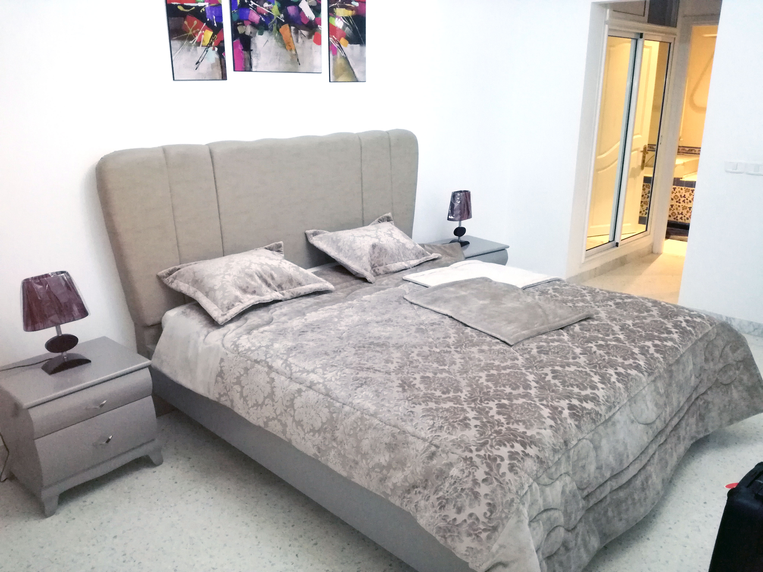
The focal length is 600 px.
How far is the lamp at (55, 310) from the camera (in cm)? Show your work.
Endpoints: (56, 271), (55, 373)
Real size ≈ 42.2 cm
Apparent size = √((56 - 55)² + (373 - 271)²) = 102 px
Depth = focal length × real size / apparent size = 600 × 42.2 / 102 = 248.2 cm
